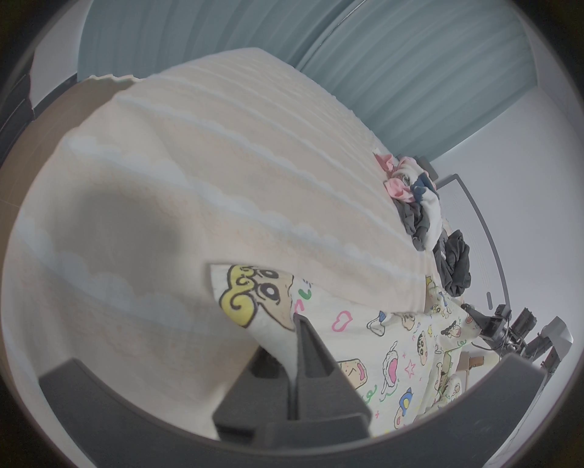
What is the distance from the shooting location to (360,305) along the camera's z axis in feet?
0.40

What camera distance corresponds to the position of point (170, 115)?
0.10 metres

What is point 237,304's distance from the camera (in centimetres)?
6.4

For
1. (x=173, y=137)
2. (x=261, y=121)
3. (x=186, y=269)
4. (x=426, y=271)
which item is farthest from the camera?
(x=426, y=271)

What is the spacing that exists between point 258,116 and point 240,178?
0.404ft

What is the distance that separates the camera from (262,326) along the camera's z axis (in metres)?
0.06

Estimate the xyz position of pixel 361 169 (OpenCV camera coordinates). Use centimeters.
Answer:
(14.4, -13.4, 29.9)

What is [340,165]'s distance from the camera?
242 mm

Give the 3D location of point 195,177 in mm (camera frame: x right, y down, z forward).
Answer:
(-69, -40, 98)

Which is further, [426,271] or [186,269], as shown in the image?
[426,271]

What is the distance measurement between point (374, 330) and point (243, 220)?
145 mm

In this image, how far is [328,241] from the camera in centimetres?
14.6

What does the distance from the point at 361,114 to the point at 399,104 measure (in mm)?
335

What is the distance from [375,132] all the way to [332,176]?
4.625ft

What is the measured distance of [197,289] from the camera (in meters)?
0.07

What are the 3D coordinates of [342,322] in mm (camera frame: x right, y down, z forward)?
(37, 65, 105)

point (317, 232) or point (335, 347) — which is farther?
point (317, 232)

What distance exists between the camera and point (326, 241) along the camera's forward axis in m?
0.14

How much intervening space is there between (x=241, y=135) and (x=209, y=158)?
5.3 cm

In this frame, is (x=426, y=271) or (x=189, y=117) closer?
(x=189, y=117)

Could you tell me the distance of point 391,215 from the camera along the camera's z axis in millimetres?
298

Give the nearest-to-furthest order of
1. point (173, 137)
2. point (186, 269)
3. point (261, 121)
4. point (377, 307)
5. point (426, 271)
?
point (186, 269), point (173, 137), point (377, 307), point (261, 121), point (426, 271)

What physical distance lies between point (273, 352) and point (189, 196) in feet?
0.33
